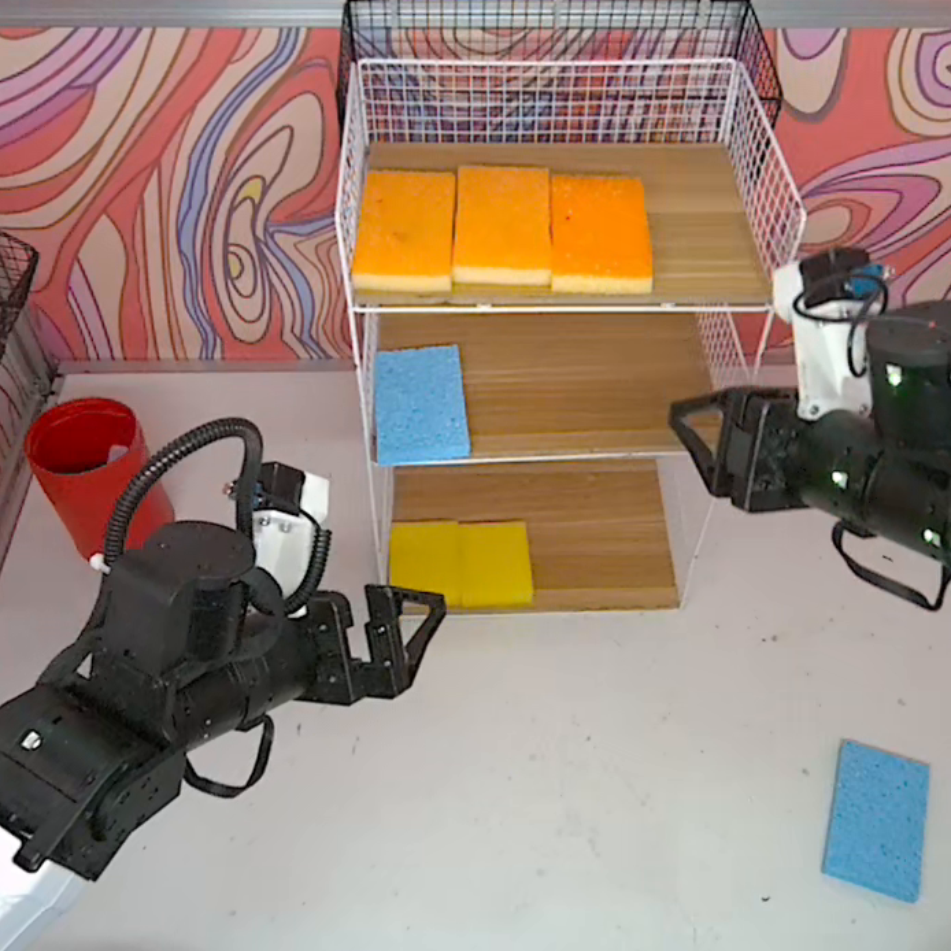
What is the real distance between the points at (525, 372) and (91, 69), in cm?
53.1
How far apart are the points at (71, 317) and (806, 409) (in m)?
0.96
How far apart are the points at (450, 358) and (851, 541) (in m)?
0.50
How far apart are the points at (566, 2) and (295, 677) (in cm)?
65.5
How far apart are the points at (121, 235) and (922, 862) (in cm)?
101.9
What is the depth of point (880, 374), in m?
0.47
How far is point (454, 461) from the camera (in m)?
0.82
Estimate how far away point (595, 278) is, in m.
0.69
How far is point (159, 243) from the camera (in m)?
1.14
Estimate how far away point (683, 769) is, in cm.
90.5
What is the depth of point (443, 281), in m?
0.70
